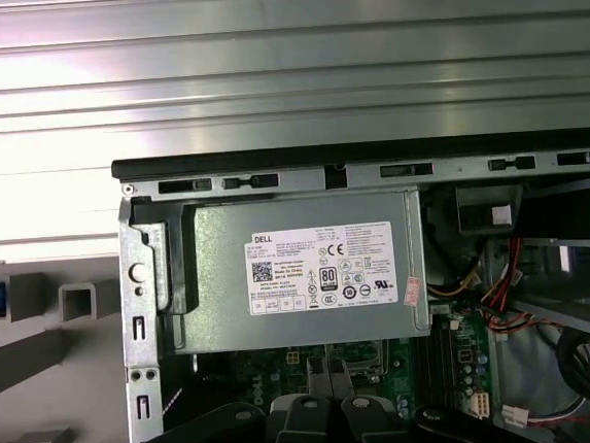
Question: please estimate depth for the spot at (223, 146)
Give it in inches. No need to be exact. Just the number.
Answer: 15

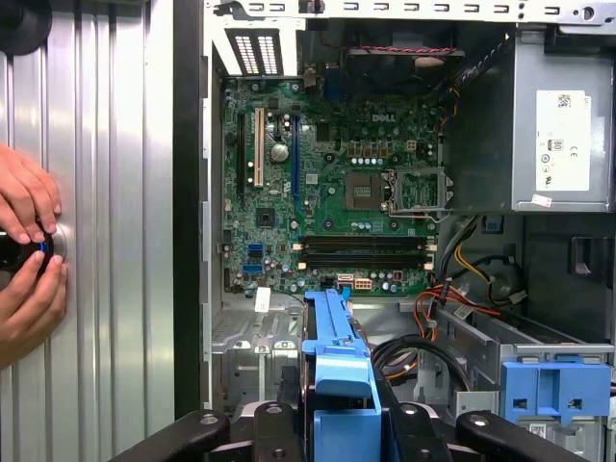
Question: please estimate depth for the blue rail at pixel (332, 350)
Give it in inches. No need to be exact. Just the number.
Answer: 5

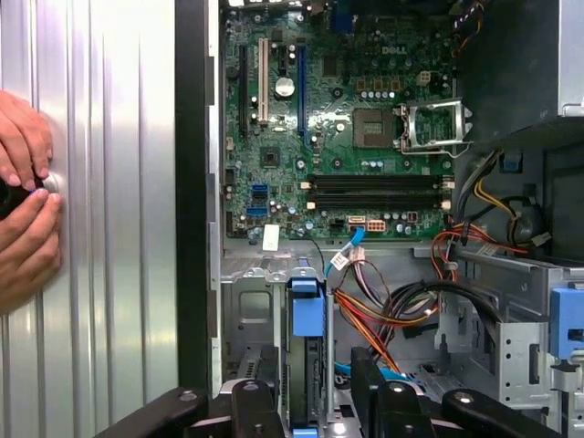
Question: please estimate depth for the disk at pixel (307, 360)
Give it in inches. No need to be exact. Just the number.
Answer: 10

